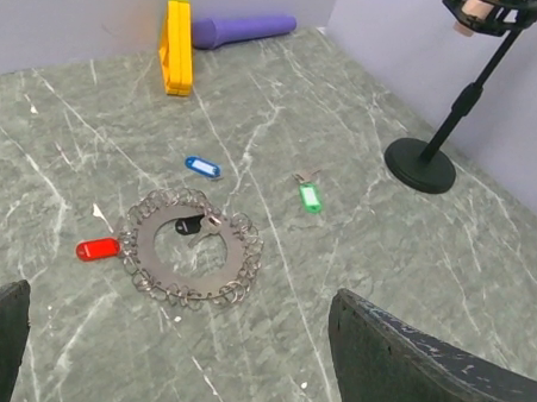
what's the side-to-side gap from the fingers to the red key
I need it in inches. 4.1 to the left
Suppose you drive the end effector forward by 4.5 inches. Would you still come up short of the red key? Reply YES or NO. YES.
